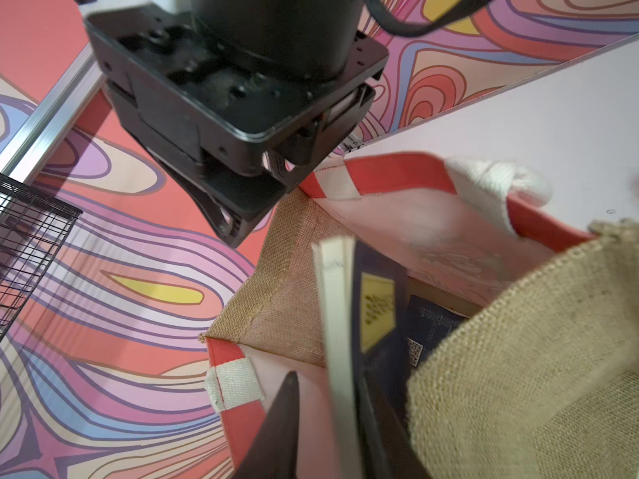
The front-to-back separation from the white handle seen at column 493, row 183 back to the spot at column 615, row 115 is eighteen centimetres.
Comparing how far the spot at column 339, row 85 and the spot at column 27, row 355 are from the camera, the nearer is the spot at column 339, row 85.
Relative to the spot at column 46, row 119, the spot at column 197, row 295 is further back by fourteen centimetres.
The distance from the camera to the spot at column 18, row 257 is thirty-five centimetres.
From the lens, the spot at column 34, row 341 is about thirty-six centimetres away.
